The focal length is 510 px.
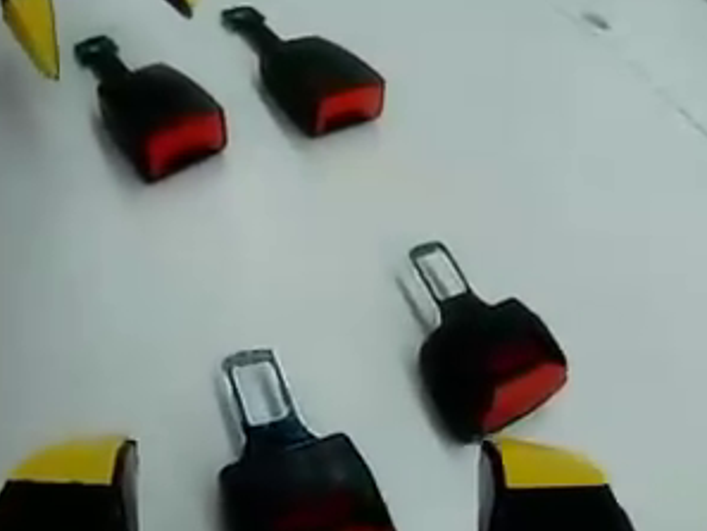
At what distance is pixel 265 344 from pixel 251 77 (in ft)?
0.64

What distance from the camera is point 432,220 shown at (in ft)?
0.88

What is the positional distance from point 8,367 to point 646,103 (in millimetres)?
551

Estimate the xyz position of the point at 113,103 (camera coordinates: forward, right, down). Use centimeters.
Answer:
(24.0, -12.8, -8.7)

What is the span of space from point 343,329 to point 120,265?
4.14 inches

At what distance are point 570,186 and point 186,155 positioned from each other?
9.49 inches

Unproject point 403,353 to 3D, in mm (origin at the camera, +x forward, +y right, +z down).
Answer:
(216, 22, 38)

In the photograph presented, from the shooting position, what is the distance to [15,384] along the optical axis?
16.7 centimetres

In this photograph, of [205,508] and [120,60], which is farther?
[120,60]

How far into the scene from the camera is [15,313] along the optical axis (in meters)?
0.18

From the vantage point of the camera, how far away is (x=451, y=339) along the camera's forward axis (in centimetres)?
19.8

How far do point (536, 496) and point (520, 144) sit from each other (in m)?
0.29

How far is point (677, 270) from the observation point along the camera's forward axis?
0.29 metres

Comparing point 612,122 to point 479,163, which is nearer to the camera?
point 479,163

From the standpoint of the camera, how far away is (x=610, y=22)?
51.6cm

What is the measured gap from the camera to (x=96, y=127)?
262 mm

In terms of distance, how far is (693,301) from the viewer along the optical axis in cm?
27.6

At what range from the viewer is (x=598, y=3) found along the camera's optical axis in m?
0.55

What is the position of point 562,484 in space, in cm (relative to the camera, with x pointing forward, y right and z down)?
(8.8, 4.3, 4.3)

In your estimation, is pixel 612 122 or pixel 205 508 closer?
pixel 205 508

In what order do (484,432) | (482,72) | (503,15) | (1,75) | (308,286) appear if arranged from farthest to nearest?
(503,15)
(482,72)
(1,75)
(308,286)
(484,432)

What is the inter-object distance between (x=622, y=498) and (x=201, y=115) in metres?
0.28

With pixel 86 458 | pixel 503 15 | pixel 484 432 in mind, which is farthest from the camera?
pixel 503 15
